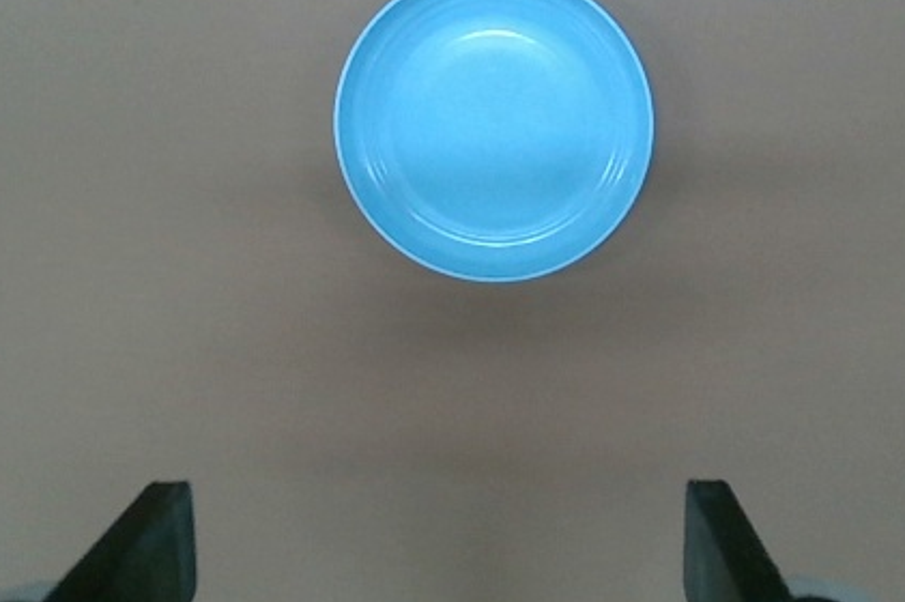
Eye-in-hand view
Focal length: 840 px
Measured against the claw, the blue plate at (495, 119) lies right.
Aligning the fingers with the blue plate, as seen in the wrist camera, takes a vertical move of seven centimetres up.
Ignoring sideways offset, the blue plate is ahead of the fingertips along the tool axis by thirty-eight centimetres.
